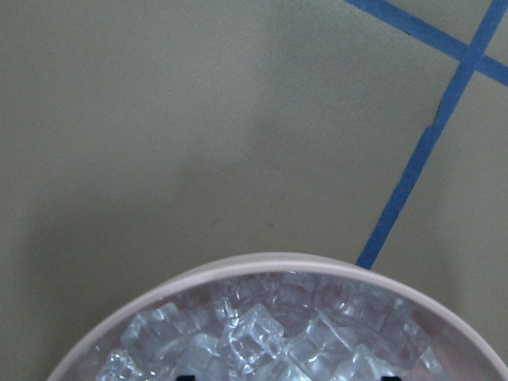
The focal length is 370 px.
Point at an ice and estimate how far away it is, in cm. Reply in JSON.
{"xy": [251, 345], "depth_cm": 17.4}
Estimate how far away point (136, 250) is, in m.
0.220
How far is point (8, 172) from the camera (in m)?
0.213
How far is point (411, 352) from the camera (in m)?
0.171
